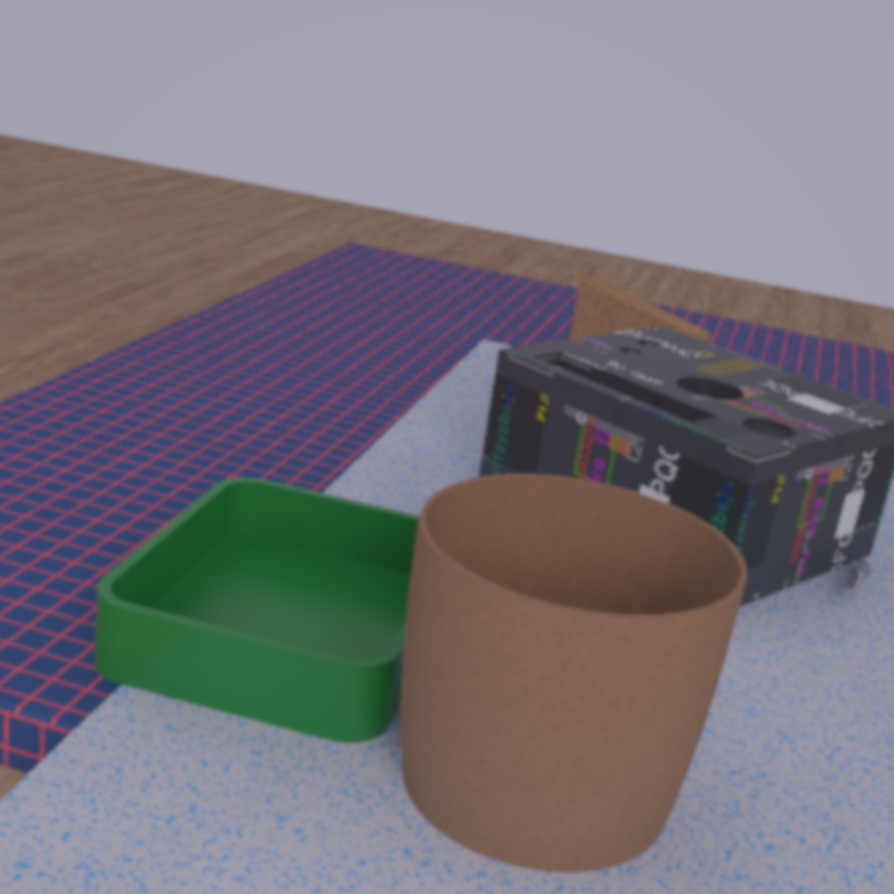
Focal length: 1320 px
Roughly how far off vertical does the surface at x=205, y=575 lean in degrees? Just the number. 90
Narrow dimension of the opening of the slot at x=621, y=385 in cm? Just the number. 2
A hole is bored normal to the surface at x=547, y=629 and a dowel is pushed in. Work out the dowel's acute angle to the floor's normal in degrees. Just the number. 90
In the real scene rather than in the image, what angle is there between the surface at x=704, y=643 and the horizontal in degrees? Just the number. 89
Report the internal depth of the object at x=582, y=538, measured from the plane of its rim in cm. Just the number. 9
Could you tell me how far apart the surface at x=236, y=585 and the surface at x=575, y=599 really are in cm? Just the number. 15
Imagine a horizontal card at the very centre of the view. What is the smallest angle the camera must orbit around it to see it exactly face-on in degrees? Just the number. 70
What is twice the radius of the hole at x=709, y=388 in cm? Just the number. 3
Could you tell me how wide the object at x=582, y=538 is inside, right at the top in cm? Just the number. 10
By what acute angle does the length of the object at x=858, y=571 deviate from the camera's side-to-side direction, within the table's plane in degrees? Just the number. 66
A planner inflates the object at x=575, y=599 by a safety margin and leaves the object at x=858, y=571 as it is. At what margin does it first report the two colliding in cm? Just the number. 20
